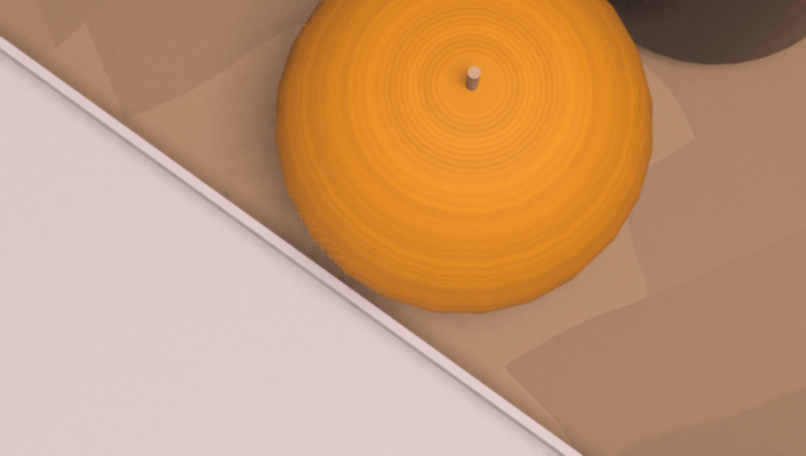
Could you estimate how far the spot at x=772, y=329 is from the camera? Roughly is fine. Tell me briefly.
That's 37 centimeters.
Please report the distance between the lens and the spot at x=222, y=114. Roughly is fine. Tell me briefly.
38 centimeters or so.
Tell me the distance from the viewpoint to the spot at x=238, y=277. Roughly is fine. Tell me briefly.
37 centimeters, roughly.
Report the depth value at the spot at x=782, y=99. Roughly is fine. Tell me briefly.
Estimated at 38 centimeters.
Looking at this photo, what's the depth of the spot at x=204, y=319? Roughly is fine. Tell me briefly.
37 centimeters, roughly.
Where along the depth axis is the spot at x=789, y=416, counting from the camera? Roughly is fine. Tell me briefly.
37 centimeters or so.
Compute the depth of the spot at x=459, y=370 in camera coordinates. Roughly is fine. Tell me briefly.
Looks like 35 centimeters.
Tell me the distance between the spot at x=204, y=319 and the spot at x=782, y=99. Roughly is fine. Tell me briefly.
Somewhere around 15 centimeters.
